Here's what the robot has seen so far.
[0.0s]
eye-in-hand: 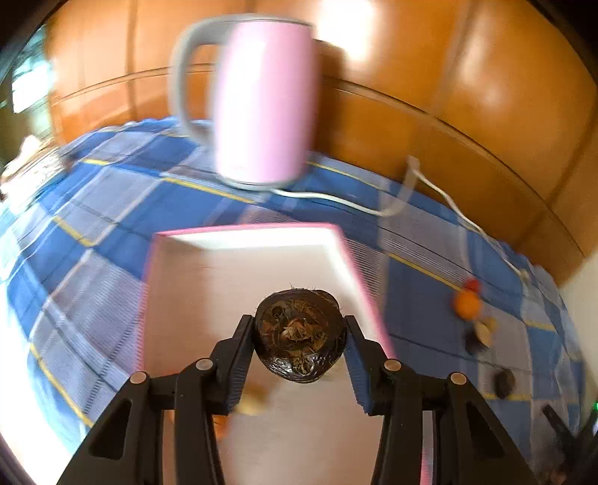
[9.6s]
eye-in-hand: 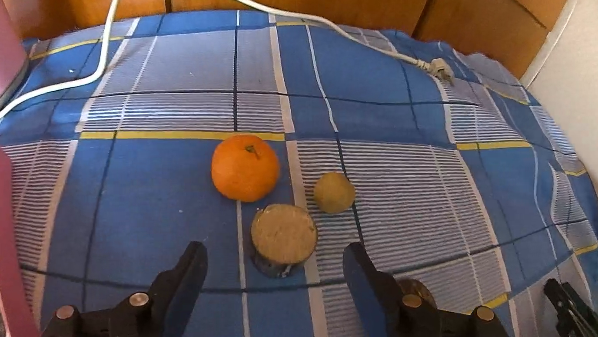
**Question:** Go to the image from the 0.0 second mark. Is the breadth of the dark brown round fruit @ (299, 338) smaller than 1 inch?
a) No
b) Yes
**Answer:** a) No

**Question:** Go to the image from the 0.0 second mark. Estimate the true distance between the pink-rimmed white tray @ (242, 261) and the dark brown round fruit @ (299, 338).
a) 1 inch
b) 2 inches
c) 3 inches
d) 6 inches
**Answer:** d) 6 inches

